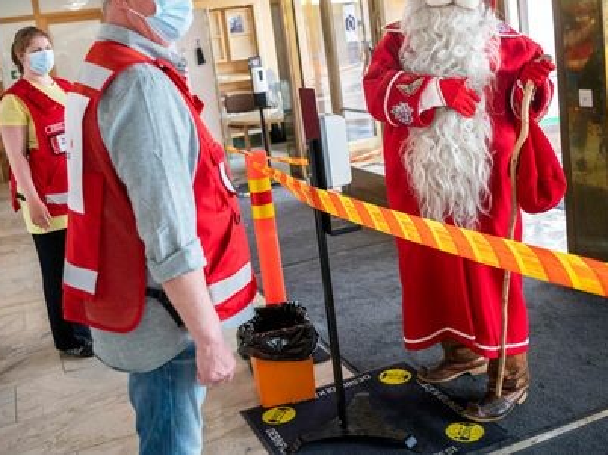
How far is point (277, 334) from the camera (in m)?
2.773
